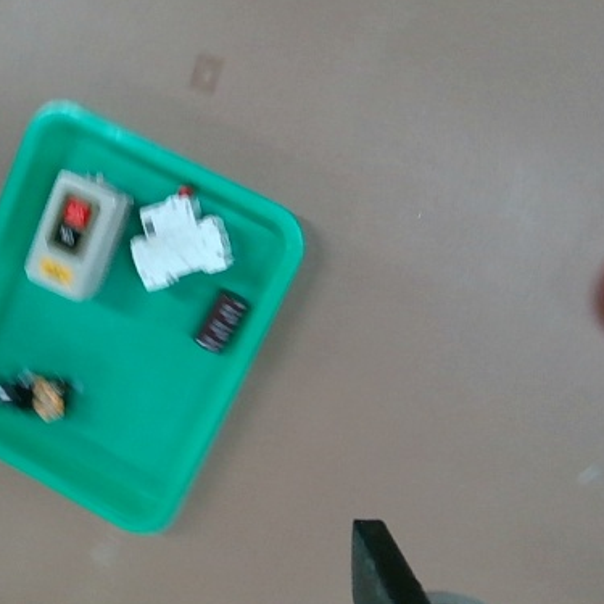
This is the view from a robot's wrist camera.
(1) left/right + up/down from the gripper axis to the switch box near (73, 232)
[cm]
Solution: Left: 10.6 cm, up: 8.5 cm.
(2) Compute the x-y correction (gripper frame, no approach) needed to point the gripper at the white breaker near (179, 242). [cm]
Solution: Left: 1.7 cm, up: 7.7 cm.
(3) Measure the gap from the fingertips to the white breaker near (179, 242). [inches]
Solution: 15.0 in.
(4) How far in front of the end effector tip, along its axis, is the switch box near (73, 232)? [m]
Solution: 0.369 m.
